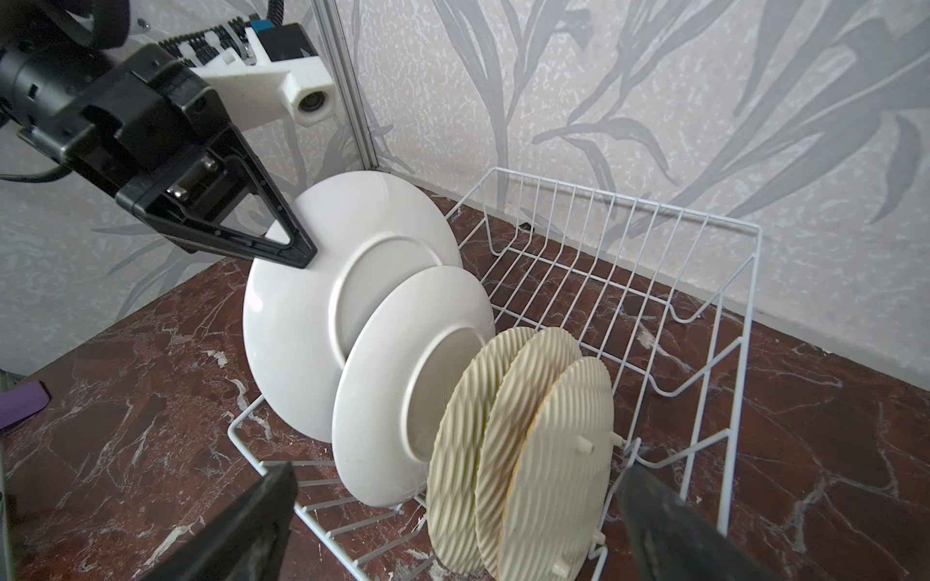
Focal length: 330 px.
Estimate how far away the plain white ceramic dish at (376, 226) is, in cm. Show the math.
Real size ≈ 17.5 cm
Opposite edges: (261, 391), (412, 185)
Size in pixels = √((412 − 261)² + (391 − 185)²) = 255 px
Distance = focal length × real size / size in pixels = 330 × 17.5 / 255 = 22.6 cm
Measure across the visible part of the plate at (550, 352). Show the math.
Real size ≈ 14.8 cm
Opposite edges: (477, 536), (557, 327)
Size in pixels = √((557 − 477)² + (536 − 327)²) = 224 px
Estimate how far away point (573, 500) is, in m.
0.21
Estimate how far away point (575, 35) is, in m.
0.41
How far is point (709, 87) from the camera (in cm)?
35.5
